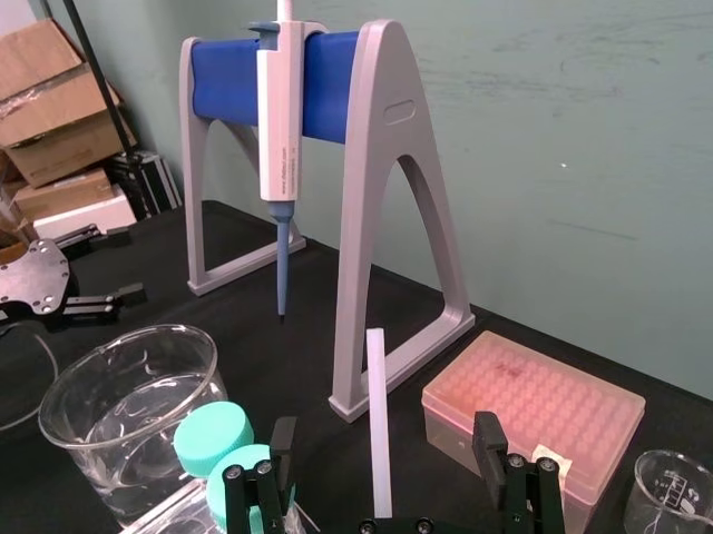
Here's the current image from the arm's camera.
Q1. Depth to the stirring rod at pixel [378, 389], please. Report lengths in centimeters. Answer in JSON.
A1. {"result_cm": 17.1}

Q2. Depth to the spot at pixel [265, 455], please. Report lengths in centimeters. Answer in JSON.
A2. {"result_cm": 18.6}

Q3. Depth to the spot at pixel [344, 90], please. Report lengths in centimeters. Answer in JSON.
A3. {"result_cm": 28.7}

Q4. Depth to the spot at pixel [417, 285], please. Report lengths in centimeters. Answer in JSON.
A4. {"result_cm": 50.3}

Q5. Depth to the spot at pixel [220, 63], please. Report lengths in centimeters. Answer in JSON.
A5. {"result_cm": 40.1}

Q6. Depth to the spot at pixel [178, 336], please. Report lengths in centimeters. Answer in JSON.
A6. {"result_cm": 28.2}

